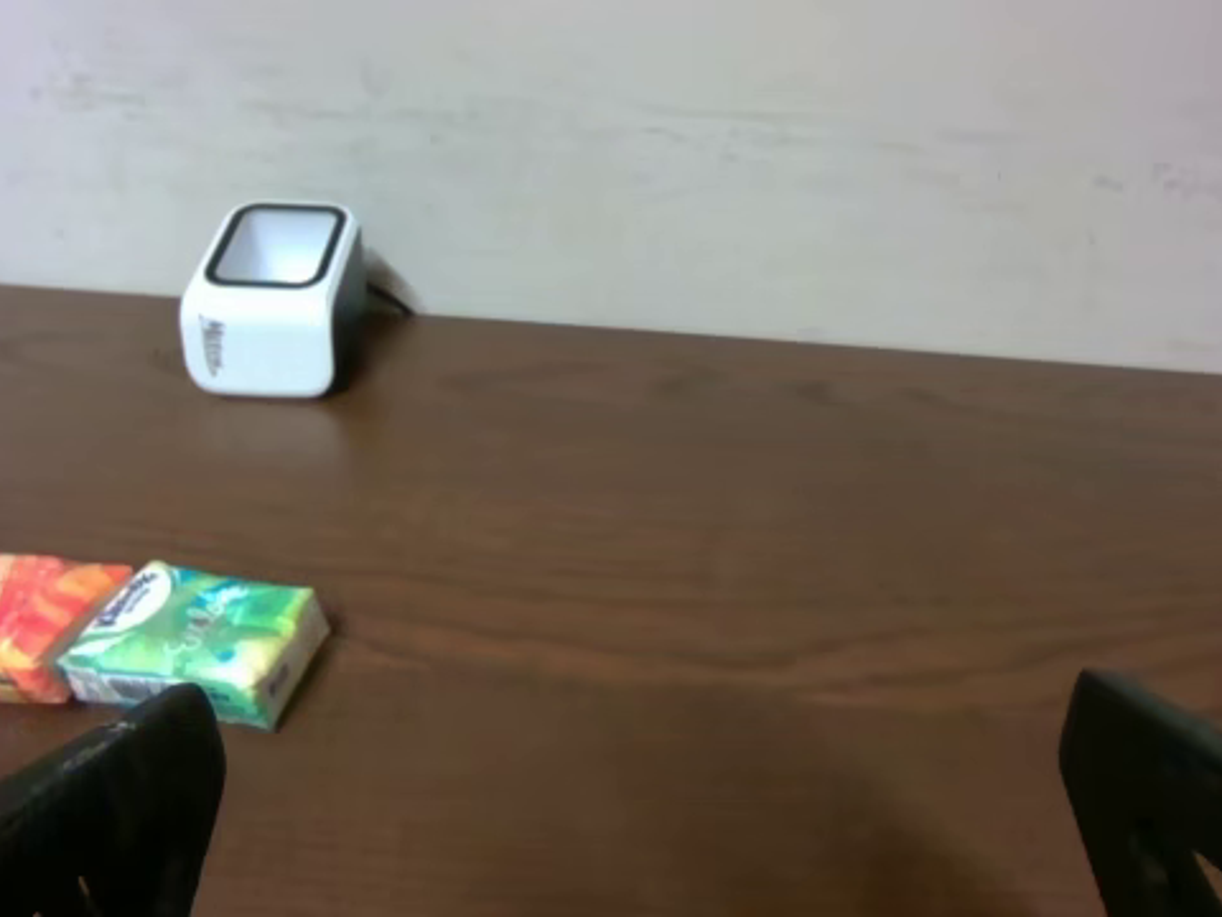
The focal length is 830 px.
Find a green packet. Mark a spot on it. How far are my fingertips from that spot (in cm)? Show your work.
Where the fingertips would meet: at (624, 758), depth: about 9.5 cm
Green packet: at (217, 632), depth: about 28.6 cm
Ahead = object depth - fingertip depth = 28.6 - 9.5 = 19.1 cm
Right of the fingertips: about -14.2 cm
Down from the fingertips: about 2.7 cm
Distance = sqrt(ahead^2 + right^2 + down^2) = sqrt(19.1^2 + (-14.2)^2 + 2.7^2) = 24.0 cm
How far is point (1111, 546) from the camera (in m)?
0.403
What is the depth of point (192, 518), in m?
0.392
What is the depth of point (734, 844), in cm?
25.9
